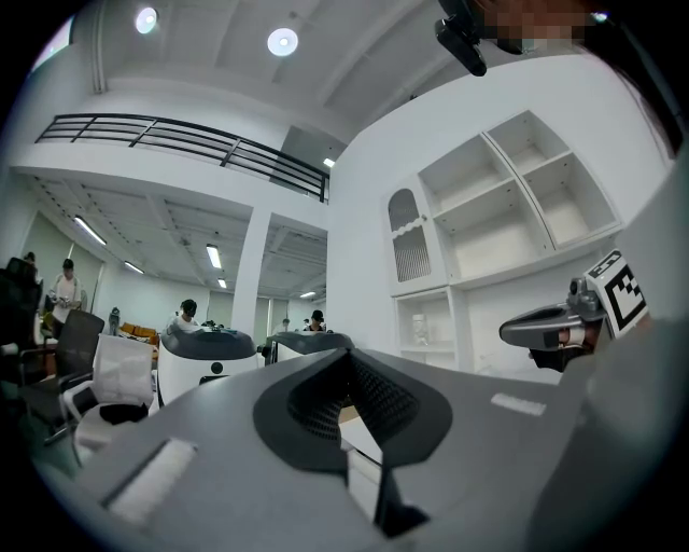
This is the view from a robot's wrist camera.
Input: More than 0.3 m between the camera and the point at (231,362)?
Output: yep
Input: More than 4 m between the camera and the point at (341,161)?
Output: nope
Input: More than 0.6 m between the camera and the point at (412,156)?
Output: yep
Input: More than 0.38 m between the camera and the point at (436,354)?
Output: yep
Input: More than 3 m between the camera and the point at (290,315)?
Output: yep
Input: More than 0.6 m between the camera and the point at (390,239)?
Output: yep
